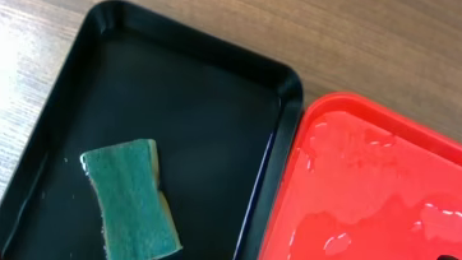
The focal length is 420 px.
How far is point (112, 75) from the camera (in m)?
0.353
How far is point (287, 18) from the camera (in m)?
0.402
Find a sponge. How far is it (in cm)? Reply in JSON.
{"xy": [119, 165], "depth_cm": 31.2}
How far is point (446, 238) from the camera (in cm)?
38.7
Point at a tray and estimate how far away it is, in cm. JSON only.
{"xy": [156, 82], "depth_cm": 36.0}
